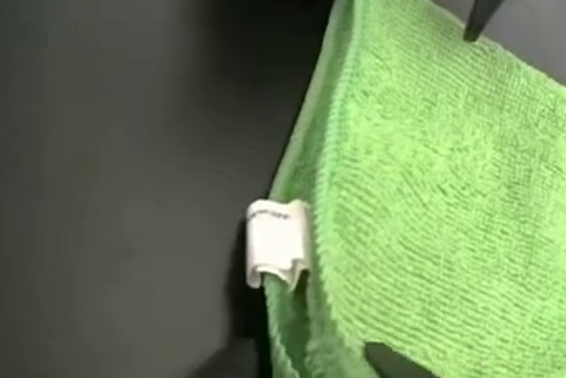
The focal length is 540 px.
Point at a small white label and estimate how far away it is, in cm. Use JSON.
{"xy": [277, 221], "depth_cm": 11.9}
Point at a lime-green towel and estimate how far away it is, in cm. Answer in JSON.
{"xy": [548, 259], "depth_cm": 14.9}
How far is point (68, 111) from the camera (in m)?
0.115
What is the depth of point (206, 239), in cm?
11.7
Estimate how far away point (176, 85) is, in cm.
12.8
